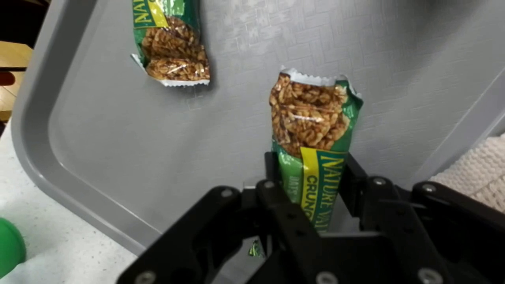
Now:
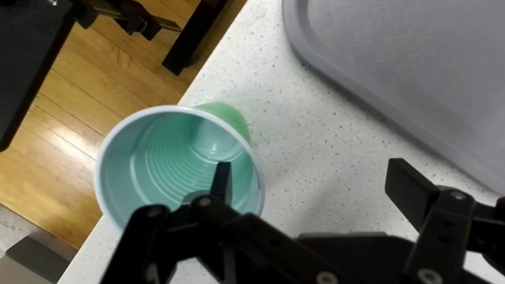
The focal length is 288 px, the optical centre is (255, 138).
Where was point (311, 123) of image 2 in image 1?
[76, 239]
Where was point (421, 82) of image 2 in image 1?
[162, 208]
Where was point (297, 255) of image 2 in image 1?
on the gripper
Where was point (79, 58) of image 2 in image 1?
hidden
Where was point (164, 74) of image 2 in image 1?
hidden
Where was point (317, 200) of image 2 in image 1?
out of view
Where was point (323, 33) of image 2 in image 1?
[67, 161]
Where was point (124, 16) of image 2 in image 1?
out of view
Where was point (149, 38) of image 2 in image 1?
out of view
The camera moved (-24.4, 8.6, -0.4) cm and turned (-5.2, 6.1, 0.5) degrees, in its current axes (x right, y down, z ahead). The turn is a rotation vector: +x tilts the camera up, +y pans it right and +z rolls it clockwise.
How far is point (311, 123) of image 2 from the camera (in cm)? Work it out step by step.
Match in image 1: (76, 239)
Lens distortion: small
With the camera's turn undone = (76, 239) rotated by (5.2, -6.1, -0.5) degrees = (37, 219)
Disparity in x = 37 - 311 = -274 px
Pixels from centre = 37 - 255 = -218 px
Depth = (focal length · move right - pixels from centre · move ahead) / disparity = (288 · (-24.4) - (-218) · (-0.4)) / (-274) = (-7027.2 - 87.2) / (-274) = -7114.4 / (-274) = 26.0 cm
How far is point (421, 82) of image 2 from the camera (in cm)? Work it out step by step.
Match in image 1: (162, 208)
Lens distortion: small
With the camera's turn undone = (162, 208) rotated by (5.2, -6.1, -0.5) degrees = (129, 184)
Disparity in x = 129 - 421 = -292 px
Pixels from centre = 129 - 255 = -126 px
Depth = (focal length · move right - pixels from centre · move ahead) / disparity = (288 · (-24.4) - (-126) · (-0.4)) / (-292) = (-7027.2 - 50.4) / (-292) = -7077.6 / (-292) = 24.2 cm
